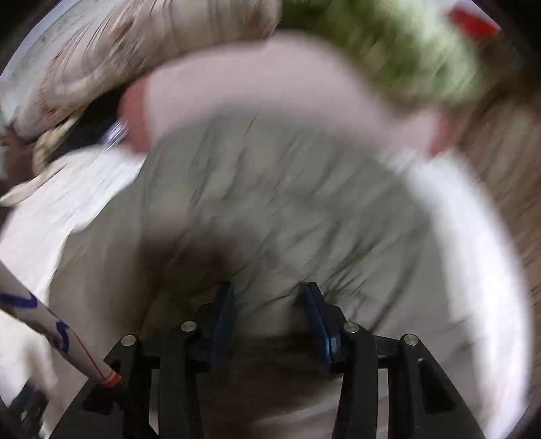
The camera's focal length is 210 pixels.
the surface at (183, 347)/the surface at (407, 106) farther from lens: The surface at (407, 106)
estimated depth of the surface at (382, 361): 61 millimeters
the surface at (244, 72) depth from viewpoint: 287 millimeters
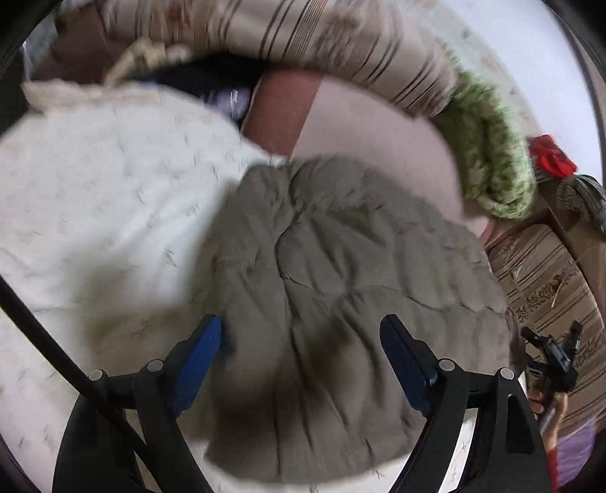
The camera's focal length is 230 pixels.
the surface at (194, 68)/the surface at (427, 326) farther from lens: The surface at (194, 68)
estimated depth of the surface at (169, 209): 225 millimeters
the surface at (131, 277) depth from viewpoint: 165 millimeters
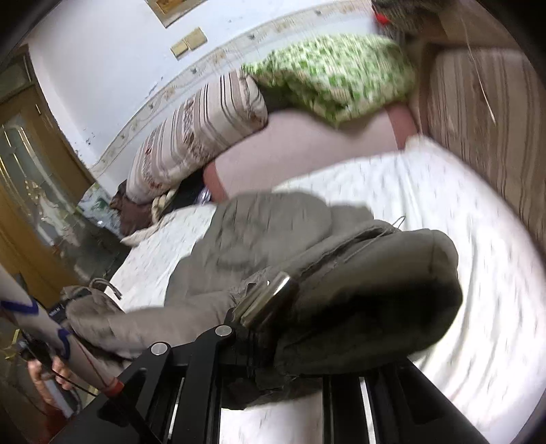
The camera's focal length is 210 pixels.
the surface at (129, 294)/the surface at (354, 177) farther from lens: The surface at (129, 294)
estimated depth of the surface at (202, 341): 72 millimeters
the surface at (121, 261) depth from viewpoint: 1171 millimeters
